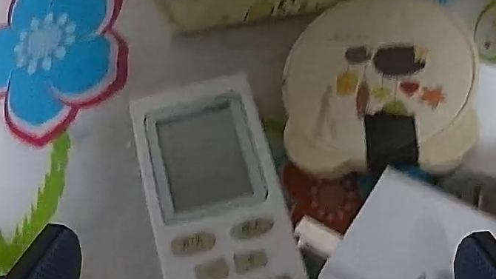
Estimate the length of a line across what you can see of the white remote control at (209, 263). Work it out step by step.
Actual span ≈ 4.3 cm
Edges: (163, 278), (294, 238)
Span in pixels = √((294 − 163)² + (278 − 238)²) = 137 px
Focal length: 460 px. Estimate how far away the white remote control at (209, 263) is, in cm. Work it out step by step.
Depth = focal length × actual span ÷ span in pixels = 460 × 4.3 ÷ 137 = 14.4 cm
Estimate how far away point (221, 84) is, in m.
0.163
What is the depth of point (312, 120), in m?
0.162
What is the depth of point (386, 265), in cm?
12.3
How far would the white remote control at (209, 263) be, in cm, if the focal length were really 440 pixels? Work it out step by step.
Depth = focal length × actual span ÷ span in pixels = 440 × 4.3 ÷ 137 = 13.8 cm
